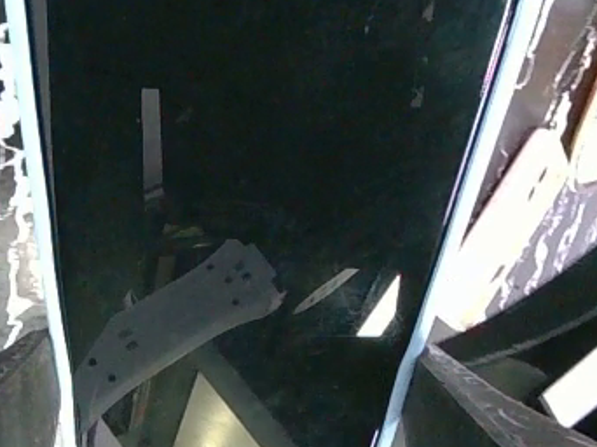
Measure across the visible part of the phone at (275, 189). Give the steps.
Real size ~ 7.4 cm
Opposite edges: (29, 163), (470, 211)
Size in the image = sqrt((470 - 29)**2 + (211 - 163)**2) = 444 px
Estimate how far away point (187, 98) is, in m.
0.108
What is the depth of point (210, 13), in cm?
10.0
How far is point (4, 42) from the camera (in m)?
0.199
